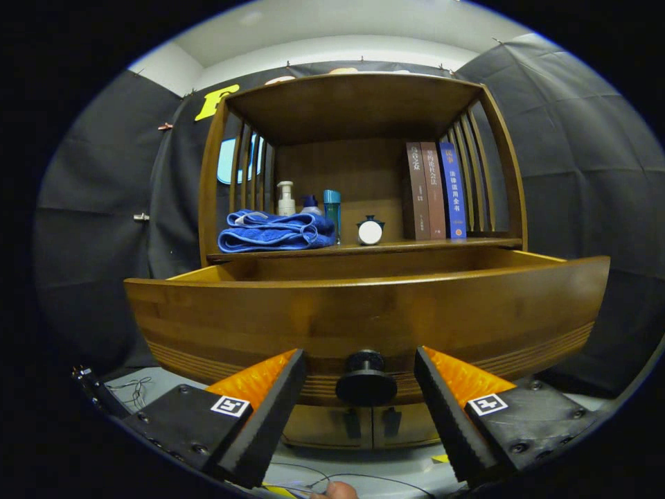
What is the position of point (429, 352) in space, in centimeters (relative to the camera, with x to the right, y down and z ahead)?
(5.7, 7.2, 11.5)

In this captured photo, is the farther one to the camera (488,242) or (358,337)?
(488,242)

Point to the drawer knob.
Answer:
[366, 380]

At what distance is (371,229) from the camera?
34.2 centimetres

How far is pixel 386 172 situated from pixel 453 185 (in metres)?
0.228

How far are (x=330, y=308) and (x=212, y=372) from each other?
0.468ft

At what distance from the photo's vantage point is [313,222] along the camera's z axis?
0.337 meters

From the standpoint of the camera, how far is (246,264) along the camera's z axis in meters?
0.374

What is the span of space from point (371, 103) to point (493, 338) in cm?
53.2

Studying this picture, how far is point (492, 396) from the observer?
2.06 inches

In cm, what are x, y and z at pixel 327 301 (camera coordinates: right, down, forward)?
(-0.3, 3.6, 13.5)

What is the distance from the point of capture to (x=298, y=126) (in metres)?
0.516

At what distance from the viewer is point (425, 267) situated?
0.335 metres

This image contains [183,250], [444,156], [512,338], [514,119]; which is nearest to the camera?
[512,338]

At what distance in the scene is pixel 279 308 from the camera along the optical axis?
14.0 cm

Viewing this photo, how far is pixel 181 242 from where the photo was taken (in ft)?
3.366

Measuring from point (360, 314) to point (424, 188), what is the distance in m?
0.420

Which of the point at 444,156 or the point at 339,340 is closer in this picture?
the point at 339,340
